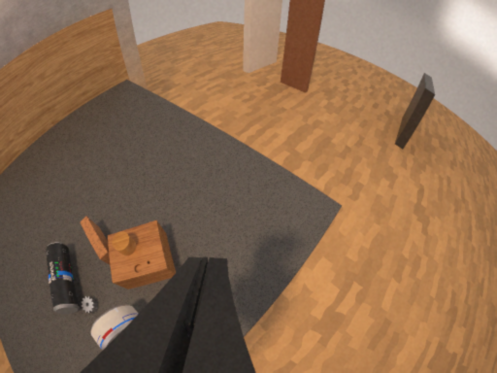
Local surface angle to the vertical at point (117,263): 90°
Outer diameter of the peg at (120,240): 3 centimetres
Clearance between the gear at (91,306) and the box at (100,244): 7 centimetres
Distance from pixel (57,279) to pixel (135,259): 17 centimetres
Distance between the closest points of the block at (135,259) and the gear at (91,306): 7 centimetres
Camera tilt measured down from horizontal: 54°
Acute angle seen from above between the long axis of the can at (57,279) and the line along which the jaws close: 59°
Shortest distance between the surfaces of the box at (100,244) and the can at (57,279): 6 centimetres
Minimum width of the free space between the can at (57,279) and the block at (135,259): 11 centimetres
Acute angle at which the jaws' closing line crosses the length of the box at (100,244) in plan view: 40°
